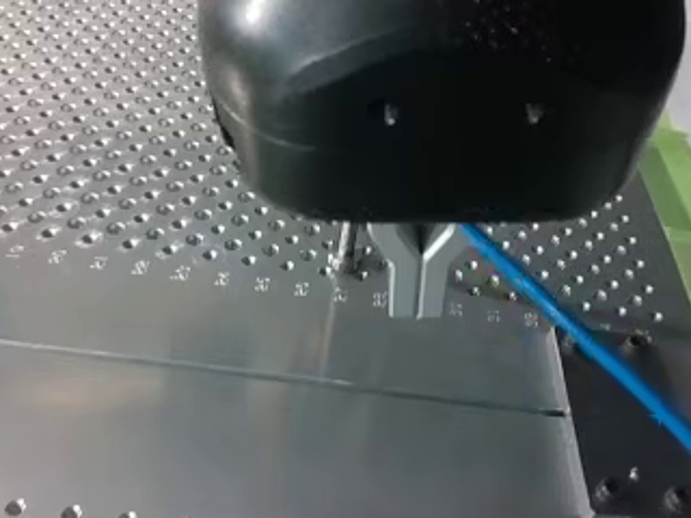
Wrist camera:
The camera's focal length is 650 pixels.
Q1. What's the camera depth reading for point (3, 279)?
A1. Close to 31.2 cm.

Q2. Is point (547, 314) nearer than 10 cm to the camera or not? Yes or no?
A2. no

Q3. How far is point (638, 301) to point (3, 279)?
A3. Roughly 32.4 cm in a straight line.

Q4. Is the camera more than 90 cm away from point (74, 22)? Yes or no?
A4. no

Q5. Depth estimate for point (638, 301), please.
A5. Somewhere near 35.7 cm.

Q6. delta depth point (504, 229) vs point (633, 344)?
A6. Looks like 6.0 cm.

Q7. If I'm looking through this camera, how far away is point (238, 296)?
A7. Roughly 32.3 cm.

